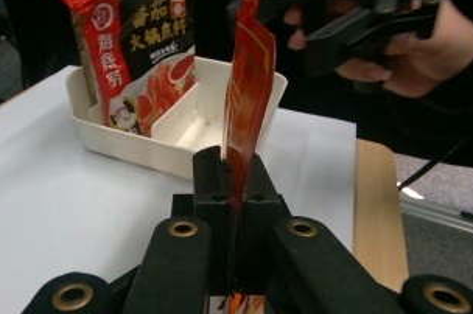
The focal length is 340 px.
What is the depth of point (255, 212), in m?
0.078
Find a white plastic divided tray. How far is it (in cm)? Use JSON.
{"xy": [187, 129], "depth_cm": 45.6}
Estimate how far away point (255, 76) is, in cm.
7.6
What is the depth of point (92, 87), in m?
0.404
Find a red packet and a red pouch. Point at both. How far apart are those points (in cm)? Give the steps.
Red packet: at (252, 76), depth ≈ 7.9 cm
Red pouch: at (134, 38), depth ≈ 35.5 cm
Offset in the image plane ≈ 13.5 cm
Depth offset = 35.5 − 7.9 = 27.6 cm
Distance = √(offset in the image plane² + depth offset²) = √(13.5² + 27.6²) = 30.7 cm
